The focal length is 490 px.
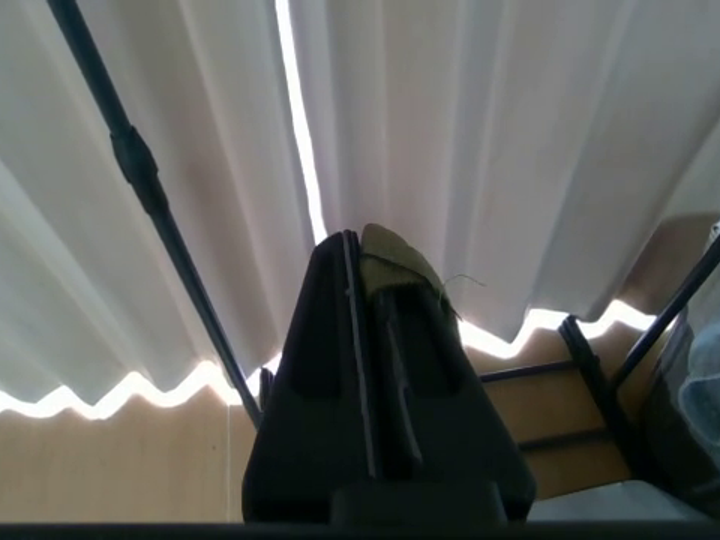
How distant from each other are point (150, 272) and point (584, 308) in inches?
37.90

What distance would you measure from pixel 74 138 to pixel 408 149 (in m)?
0.465

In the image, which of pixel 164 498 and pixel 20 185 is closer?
pixel 20 185

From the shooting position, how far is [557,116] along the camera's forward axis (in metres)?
0.728

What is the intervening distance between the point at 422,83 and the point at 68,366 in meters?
0.944

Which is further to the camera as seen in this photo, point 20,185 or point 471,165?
point 471,165

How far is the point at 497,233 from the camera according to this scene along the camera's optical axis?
0.932 meters

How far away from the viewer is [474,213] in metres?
0.885

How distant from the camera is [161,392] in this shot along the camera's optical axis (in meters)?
1.170

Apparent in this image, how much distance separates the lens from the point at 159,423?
1.142 meters

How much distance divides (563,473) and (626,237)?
49.5 cm

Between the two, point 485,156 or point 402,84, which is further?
point 485,156

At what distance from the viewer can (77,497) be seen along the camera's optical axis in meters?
1.049

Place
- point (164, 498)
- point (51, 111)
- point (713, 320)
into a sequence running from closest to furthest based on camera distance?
1. point (51, 111)
2. point (713, 320)
3. point (164, 498)

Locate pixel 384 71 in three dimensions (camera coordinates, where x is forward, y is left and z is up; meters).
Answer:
(0.639, -0.031, 0.258)

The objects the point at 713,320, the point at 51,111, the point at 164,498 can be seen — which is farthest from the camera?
the point at 164,498

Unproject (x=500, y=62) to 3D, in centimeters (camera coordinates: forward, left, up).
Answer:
(66.0, -18.2, 27.4)

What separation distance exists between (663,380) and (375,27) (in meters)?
0.853

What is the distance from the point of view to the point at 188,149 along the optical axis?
2.214 feet

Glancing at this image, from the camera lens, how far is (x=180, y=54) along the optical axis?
1.904 ft

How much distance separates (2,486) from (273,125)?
3.553ft

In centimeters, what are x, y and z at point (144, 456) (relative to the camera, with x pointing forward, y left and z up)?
(109.8, 49.8, -43.1)

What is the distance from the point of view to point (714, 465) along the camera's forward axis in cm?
88.1
